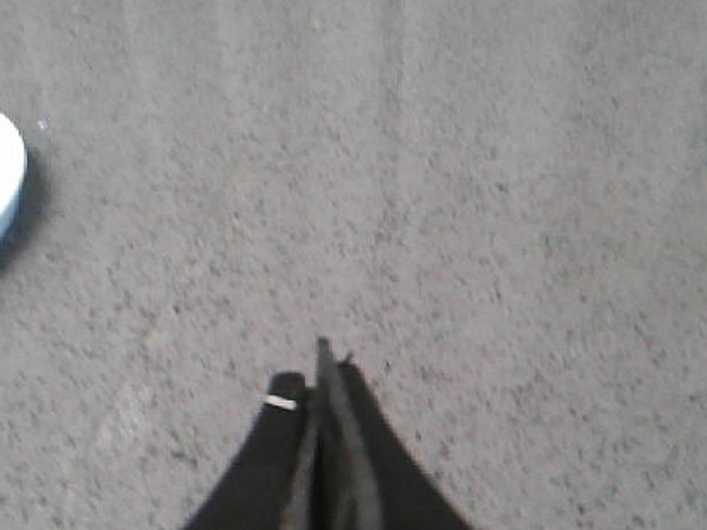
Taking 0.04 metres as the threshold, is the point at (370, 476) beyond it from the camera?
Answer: yes
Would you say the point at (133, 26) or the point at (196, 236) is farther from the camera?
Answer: point at (133, 26)
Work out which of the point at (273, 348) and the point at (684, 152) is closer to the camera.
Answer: point at (273, 348)
